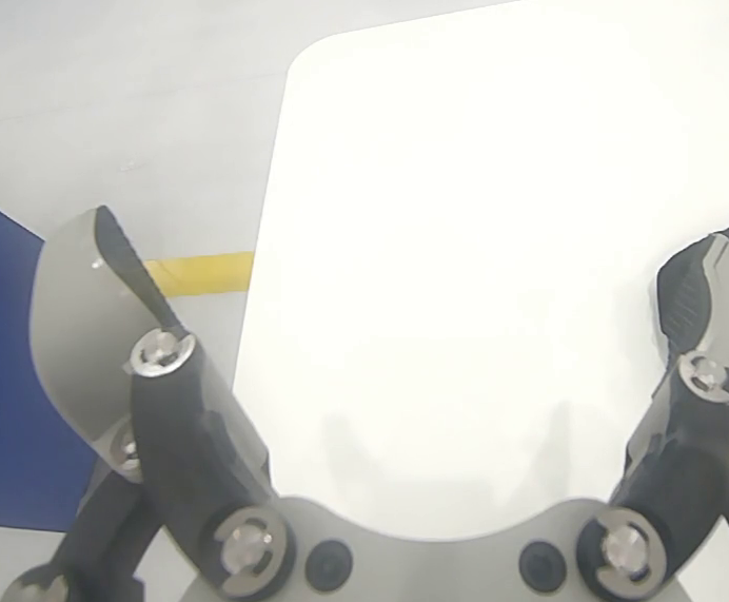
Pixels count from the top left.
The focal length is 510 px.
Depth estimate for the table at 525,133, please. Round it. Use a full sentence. From the lens, the table at 525,133 is about 37 centimeters away.
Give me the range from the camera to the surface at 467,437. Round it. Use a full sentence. Measured from the camera, the surface at 467,437 is 29 centimeters away.
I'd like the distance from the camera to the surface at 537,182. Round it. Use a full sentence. The estimated depth of the surface at 537,182 from the camera is 35 centimeters.
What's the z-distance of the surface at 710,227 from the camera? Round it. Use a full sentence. The camera depth at the surface at 710,227 is 30 centimeters.
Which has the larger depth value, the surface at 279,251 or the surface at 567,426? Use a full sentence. Comparing the surface at 567,426 and the surface at 279,251, the more distant object is the surface at 279,251.
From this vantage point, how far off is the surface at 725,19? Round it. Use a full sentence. From where the picture was taken, the surface at 725,19 is about 36 centimeters away.
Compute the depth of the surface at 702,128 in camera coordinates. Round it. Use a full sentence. The camera is separated from the surface at 702,128 by 32 centimeters.
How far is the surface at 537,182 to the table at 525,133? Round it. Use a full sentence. The surface at 537,182 and the table at 525,133 are 5 centimeters apart.
